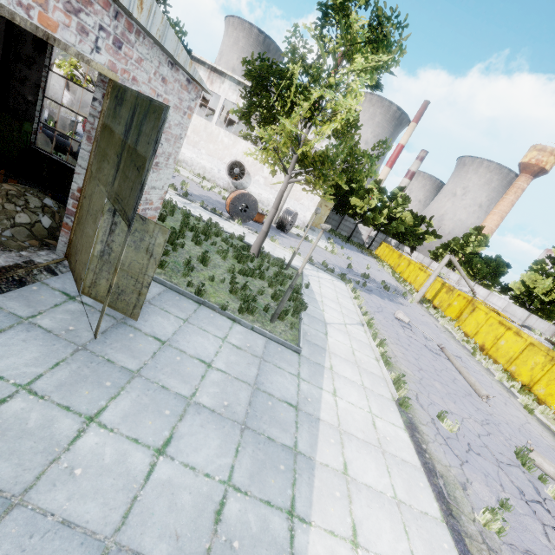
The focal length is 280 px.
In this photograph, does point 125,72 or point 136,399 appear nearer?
point 136,399

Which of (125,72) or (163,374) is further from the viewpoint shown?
(125,72)

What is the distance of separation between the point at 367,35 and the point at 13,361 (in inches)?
534

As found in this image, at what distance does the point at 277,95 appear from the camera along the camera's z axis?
10.6m

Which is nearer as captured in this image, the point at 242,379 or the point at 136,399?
the point at 136,399

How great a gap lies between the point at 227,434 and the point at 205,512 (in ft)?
3.65

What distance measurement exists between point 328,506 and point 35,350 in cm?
499

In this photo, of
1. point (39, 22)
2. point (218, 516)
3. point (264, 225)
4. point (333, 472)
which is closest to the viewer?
point (218, 516)

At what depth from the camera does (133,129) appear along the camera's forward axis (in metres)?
4.29

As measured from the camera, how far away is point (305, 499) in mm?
4113

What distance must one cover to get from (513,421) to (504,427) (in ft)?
4.84

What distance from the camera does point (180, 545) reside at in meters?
3.01

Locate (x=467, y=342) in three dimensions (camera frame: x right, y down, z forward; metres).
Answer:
(13.00, 4.41, 18.95)

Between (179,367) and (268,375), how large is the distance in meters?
1.97

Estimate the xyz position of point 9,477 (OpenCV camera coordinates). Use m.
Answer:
(-2.75, 2.05, 2.85)

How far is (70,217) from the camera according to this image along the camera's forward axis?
6020 millimetres

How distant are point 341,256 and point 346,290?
11928 mm

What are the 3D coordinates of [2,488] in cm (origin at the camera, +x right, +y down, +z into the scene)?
(-273, 210, 275)

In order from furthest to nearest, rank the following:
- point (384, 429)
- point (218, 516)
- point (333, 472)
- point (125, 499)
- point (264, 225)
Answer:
point (264, 225) > point (384, 429) > point (333, 472) > point (218, 516) > point (125, 499)

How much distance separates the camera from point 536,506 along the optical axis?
6.52 metres

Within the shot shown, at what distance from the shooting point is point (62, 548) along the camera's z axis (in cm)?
260

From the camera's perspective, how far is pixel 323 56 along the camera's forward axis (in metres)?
10.4

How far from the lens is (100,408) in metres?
3.88
